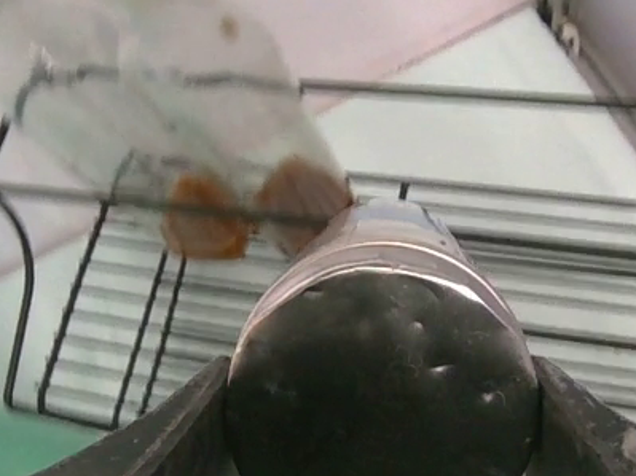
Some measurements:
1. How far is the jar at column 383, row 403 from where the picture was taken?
Around 11.2 centimetres.
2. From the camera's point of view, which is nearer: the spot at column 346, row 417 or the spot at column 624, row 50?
The spot at column 346, row 417.
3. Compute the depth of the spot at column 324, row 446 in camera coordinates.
Around 11.4 centimetres.
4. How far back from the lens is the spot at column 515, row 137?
Around 60.7 centimetres.
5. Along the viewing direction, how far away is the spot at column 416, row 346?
Around 11.1 centimetres.
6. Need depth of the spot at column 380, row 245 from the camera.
Around 12.9 centimetres.
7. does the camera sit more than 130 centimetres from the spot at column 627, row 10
No.
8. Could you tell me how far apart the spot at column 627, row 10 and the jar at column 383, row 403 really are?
Around 56.7 centimetres.
